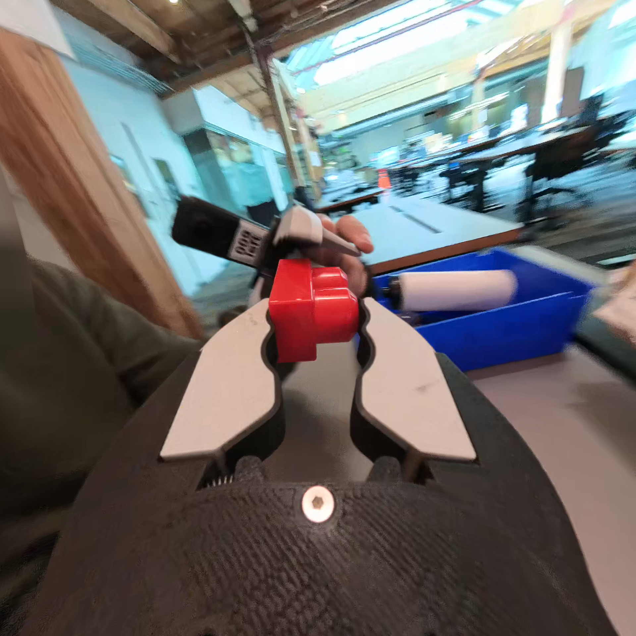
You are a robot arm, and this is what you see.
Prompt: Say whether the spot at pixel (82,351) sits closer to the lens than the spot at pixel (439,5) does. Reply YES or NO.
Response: YES

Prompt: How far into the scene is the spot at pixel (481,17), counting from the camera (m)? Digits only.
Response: 4.43

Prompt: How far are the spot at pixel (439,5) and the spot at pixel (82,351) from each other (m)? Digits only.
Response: 6.77

